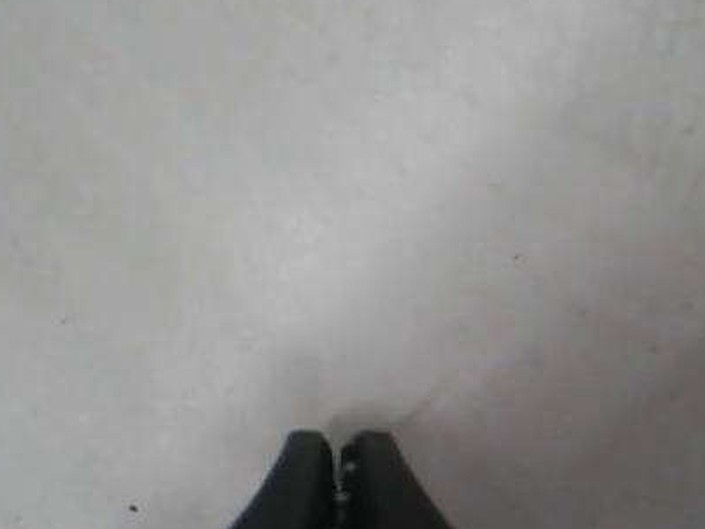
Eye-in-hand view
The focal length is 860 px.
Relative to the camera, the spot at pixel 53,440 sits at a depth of 14.5cm.
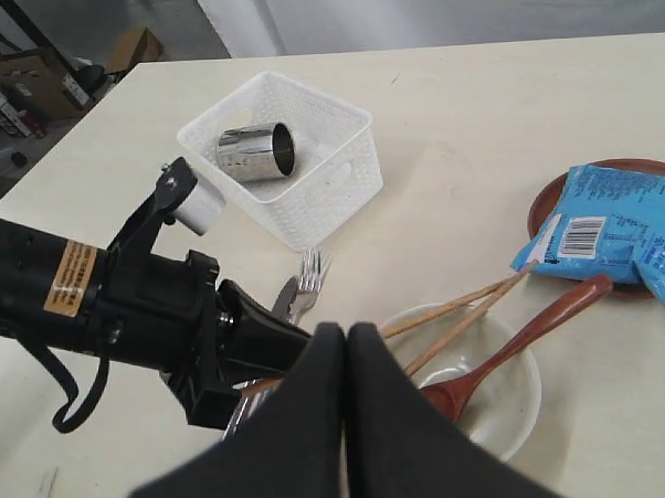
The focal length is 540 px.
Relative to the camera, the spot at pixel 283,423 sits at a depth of 7.6cm.
